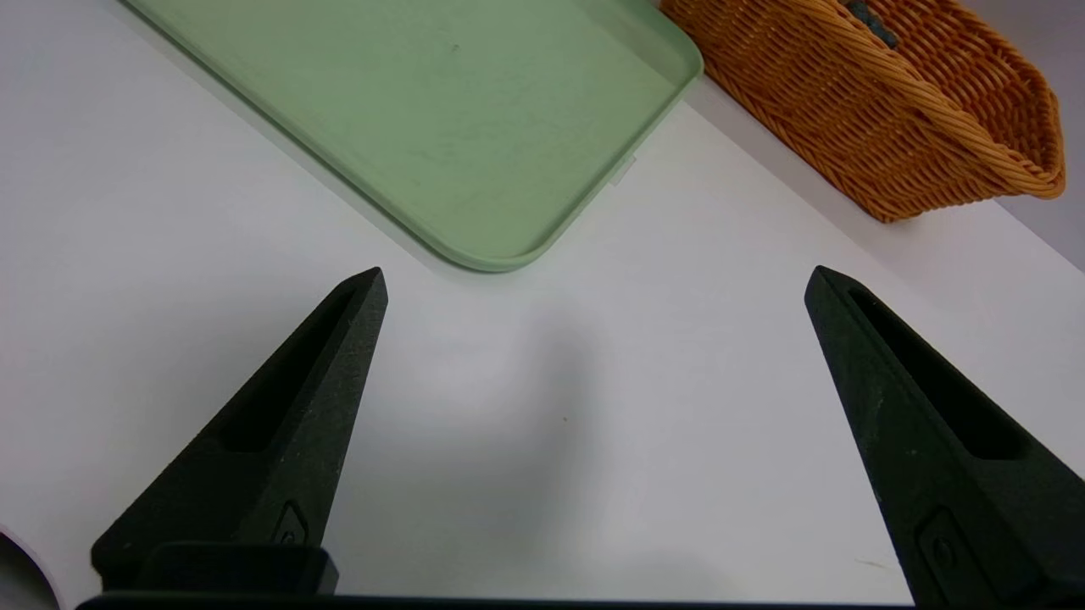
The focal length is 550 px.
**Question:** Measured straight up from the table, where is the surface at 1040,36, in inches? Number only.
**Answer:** 3.9

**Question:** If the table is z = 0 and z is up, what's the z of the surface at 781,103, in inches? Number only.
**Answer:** 0.8

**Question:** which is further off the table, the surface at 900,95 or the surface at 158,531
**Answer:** surface at 158,531

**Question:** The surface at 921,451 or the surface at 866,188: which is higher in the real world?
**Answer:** surface at 921,451

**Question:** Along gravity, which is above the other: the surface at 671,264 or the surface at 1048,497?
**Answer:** surface at 1048,497

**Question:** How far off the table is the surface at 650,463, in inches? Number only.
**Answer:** 0.0

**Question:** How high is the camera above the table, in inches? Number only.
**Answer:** 7.4

